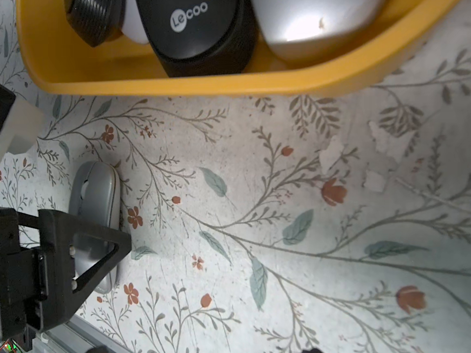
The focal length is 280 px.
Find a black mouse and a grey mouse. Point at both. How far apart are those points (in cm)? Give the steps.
Black mouse: at (192, 0), depth ≈ 13.8 cm
Grey mouse: at (314, 3), depth ≈ 12.0 cm
Offset across the image ≈ 5.6 cm
Depth offset = 13.8 - 12.0 = 1.8 cm
Total distance = √(offset across the image² + depth offset²) = √(5.6² + 1.8²) = 5.9 cm
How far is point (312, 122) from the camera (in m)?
0.15
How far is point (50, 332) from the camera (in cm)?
34.2
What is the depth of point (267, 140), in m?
0.17
